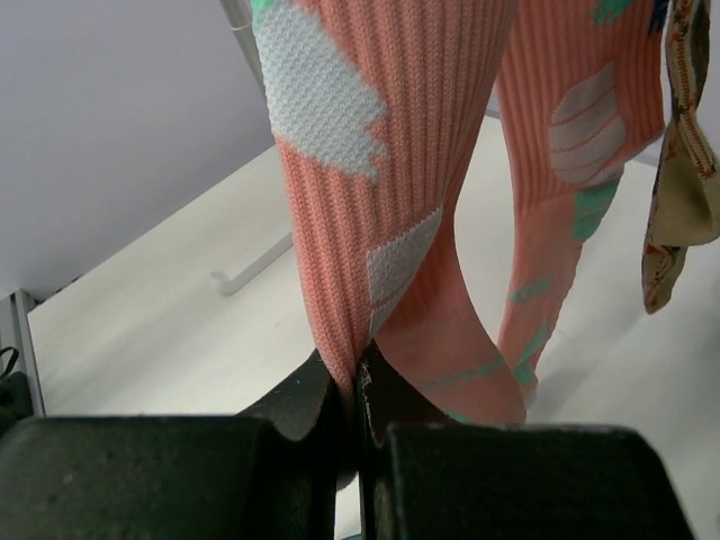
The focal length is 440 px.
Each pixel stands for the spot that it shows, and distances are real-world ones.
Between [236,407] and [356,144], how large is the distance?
0.41 m

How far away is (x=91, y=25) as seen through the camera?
23.97 inches

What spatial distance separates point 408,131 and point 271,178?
0.66m

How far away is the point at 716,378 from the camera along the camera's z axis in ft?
1.10

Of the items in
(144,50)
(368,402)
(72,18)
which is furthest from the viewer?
(144,50)

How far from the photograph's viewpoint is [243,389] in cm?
45.9

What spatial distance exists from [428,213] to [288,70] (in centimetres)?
4.3

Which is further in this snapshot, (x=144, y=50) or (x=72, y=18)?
(x=144, y=50)

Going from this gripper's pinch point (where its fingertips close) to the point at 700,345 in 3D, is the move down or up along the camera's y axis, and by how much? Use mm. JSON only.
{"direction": "down", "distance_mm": 39}

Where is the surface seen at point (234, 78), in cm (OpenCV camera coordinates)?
(-21.7, -33.9, 75.8)

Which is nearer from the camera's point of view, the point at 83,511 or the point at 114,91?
the point at 83,511

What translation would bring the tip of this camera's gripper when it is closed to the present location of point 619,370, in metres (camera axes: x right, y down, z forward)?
(0.218, 0.060, 0.212)

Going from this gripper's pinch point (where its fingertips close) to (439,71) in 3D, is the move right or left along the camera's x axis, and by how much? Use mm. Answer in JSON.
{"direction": "right", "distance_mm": 19}

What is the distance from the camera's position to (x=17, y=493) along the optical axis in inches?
1.22

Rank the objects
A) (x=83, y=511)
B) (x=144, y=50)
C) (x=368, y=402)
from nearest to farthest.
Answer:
(x=83, y=511), (x=368, y=402), (x=144, y=50)

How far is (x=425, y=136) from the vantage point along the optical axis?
92mm

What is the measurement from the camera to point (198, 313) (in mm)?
556

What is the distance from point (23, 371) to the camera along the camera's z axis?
572mm

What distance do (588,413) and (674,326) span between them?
111 mm

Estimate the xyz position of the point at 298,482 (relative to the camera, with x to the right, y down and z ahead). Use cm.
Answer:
(-0.7, 2.3, 4.9)

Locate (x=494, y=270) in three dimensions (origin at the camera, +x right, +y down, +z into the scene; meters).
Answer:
(0.143, -0.003, 0.467)

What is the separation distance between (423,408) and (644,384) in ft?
1.14

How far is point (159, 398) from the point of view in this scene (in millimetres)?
484

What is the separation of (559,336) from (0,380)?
659 millimetres

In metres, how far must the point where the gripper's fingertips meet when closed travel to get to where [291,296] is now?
0.39

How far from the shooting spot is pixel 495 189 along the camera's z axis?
1.797 feet

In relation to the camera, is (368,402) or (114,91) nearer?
(368,402)
